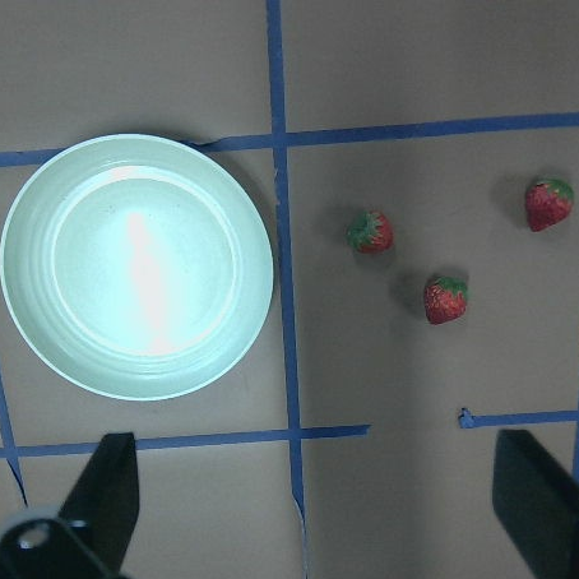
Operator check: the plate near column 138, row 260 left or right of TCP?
left

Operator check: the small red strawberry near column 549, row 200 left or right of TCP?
right

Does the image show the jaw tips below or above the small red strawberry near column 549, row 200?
below

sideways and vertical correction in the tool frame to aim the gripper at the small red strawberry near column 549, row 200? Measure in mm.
177 to the right and 55 up

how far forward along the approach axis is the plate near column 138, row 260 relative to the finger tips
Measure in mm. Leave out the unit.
294

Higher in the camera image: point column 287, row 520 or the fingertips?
the fingertips

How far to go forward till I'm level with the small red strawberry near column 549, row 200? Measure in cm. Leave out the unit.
28.1

